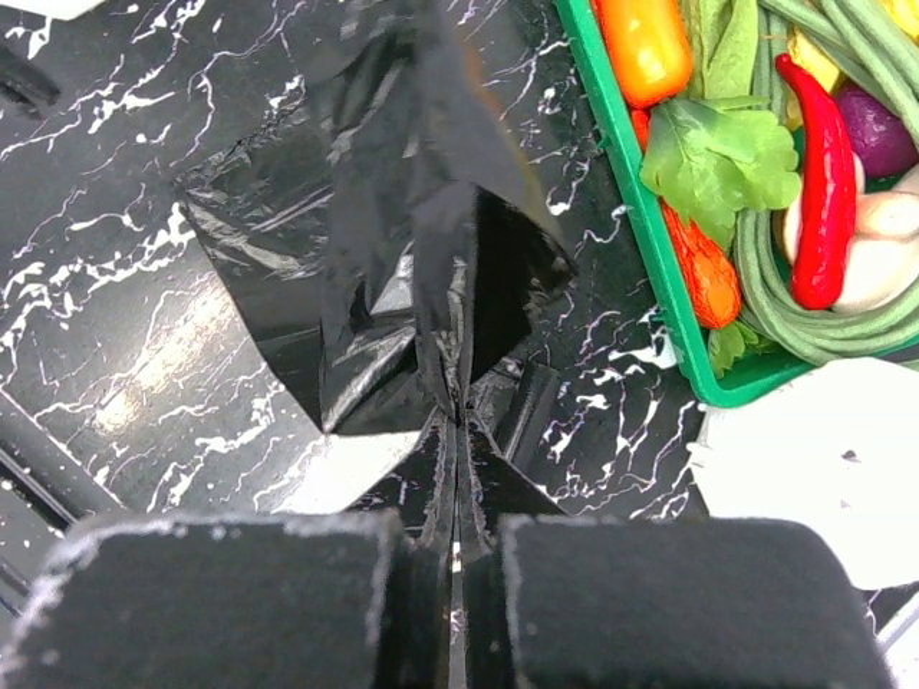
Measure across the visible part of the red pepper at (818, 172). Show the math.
Physical size ≈ 13.9 cm
Edge pixels: (812, 77), (828, 306)
Size in the image = √((828 − 812)² + (306 − 77)²) = 230 px
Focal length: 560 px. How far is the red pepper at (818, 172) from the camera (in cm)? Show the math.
Distance from the camera = focal length × physical size / size in the image = 560 × 13.9 / 230 = 33.8 cm
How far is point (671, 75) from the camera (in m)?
0.321
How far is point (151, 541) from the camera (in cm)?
3.4
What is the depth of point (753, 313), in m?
0.360
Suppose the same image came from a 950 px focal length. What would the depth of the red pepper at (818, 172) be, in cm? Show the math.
Distance from the camera = focal length × physical size / size in the image = 950 × 13.9 / 230 = 57.4 cm
